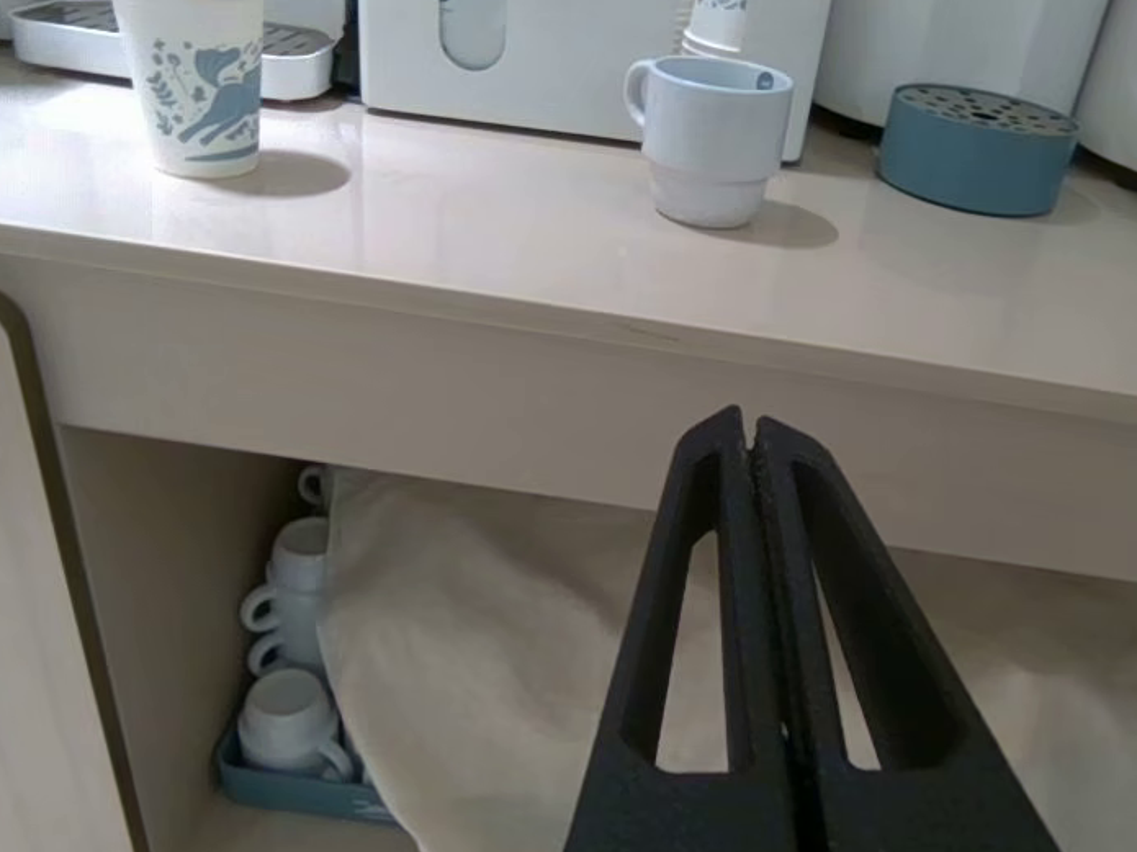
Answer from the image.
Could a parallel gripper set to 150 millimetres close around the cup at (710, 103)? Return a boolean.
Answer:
True
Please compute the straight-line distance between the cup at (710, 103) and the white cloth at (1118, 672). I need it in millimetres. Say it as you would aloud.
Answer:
Four hundred ninety millimetres.
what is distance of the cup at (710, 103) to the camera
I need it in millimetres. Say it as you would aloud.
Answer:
Five hundred twenty-five millimetres.
